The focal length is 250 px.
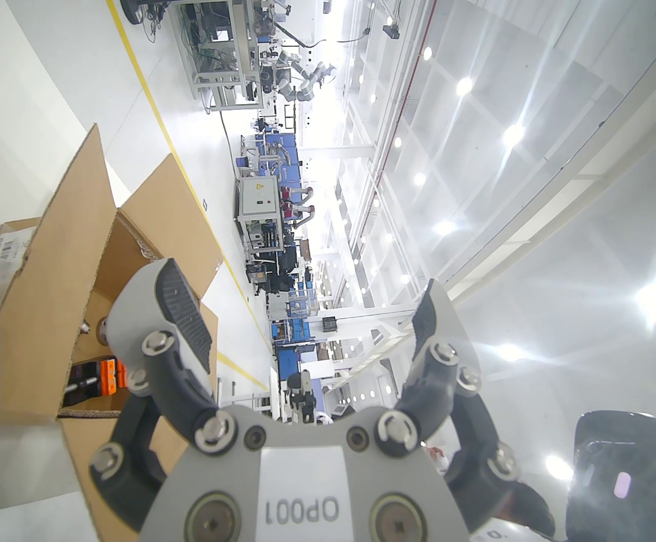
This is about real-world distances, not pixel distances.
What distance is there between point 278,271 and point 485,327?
13.171 feet

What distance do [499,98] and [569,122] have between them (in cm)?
106.0

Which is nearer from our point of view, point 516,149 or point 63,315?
point 63,315

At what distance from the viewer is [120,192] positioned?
54.5 cm

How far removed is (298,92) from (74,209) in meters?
4.072

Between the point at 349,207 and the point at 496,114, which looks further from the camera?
the point at 349,207

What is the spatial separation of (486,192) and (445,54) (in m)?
2.519

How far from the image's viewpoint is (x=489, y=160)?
344.3 centimetres

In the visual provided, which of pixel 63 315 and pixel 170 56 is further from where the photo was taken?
pixel 170 56

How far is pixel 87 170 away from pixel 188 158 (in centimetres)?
286.0

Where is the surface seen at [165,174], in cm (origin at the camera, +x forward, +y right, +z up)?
(35.7, -21.7, 13.8)

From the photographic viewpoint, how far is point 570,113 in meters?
2.329

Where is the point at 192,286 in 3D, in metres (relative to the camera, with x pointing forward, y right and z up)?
(0.503, -0.247, -0.041)

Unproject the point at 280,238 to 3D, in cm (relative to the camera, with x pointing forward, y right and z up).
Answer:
(493.6, -63.6, 57.7)

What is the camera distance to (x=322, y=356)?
7462 millimetres

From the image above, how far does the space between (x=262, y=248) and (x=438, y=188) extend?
3.637 m

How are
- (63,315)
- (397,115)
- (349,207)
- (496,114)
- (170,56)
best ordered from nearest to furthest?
(63,315) < (170,56) < (496,114) < (397,115) < (349,207)

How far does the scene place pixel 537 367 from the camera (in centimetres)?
291.2

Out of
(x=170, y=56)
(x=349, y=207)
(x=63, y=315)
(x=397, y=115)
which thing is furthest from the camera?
(x=349, y=207)

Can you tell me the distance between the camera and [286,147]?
6262mm

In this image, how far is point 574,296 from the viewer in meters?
2.471

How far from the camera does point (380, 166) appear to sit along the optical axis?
6.019 metres

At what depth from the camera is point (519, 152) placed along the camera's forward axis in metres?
2.992
